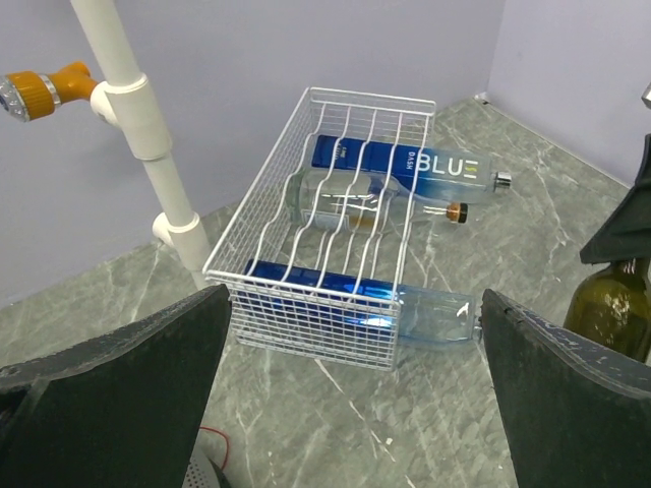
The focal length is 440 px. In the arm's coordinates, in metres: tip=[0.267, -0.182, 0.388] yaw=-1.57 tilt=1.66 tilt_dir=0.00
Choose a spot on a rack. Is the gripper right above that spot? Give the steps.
Rack: pixel (291, 317)
Spot straight below the gripper: below the picture
Error right in the picture ~ -0.081 m
Error up in the picture ~ 0.184 m
Picture right, in the arm's axes = (cos(yaw), sin(yaw)) = (cos(-1.57), sin(-1.57)) = (0.001, -1.000)
Picture up, in the arm's axes = (-sin(yaw), cos(yaw)) = (1.000, 0.001)
Move = error right * picture right + error up * picture up = -0.081 * (0.001, -1.000) + 0.184 * (1.000, 0.001) = (0.184, 0.081) m
Goal = tip + move = (0.267, -0.182) + (0.184, 0.081) = (0.451, -0.101) m
Distance to move = sqrt(0.184**2 + 0.081**2) = 0.201 m
Lined up (within 0.02 m)? 0.201 >= 0.02, so no
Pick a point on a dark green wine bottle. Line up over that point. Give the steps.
Dark green wine bottle: pixel (614, 310)
Spot straight below the gripper: below the picture
Error right in the picture ~ 0.219 m
Error up in the picture ~ 0.137 m
Picture right, in the arm's axes = (cos(yaw), sin(yaw)) = (cos(-1.57), sin(-1.57)) = (0.001, -1.000)
Picture up, in the arm's axes = (-sin(yaw), cos(yaw)) = (1.000, 0.001)
Move = error right * picture right + error up * picture up = 0.219 * (0.001, -1.000) + 0.137 * (1.000, 0.001) = (0.137, -0.219) m
Goal = tip + move = (0.267, -0.182) + (0.137, -0.219) = (0.404, -0.401) m
Distance to move = sqrt(0.137**2 + (-0.219)**2) = 0.258 m
Already lined up (within 0.02 m)? 0.258 >= 0.02, so no
